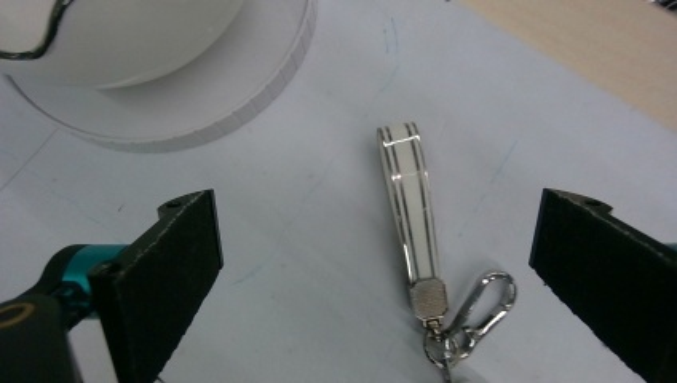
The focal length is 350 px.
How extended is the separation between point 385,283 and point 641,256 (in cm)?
10.9

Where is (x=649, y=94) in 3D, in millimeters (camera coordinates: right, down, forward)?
(172, -53, 190)

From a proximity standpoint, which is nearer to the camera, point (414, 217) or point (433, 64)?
point (414, 217)

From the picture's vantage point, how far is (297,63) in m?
0.178

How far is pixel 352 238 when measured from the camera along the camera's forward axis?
16.7 centimetres

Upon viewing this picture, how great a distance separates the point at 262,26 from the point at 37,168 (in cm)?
13.5

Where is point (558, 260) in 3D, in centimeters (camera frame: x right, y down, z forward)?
(5.4, 1.7, 8.5)

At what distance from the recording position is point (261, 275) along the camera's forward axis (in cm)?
16.5

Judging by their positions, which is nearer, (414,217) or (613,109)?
(414,217)

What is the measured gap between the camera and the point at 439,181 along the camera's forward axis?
171mm

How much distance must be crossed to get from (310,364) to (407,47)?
0.541 feet

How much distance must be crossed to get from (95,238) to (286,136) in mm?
106

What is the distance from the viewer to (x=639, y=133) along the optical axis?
17.3 centimetres

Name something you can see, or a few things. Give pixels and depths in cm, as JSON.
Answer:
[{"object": "metal clip", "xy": [467, 318], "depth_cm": 15.8}, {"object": "keychain", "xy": [411, 209], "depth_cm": 15.4}]

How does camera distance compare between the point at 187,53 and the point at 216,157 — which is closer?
the point at 187,53

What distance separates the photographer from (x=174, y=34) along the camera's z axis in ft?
0.410

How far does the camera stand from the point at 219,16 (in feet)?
0.440

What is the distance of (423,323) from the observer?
157 millimetres
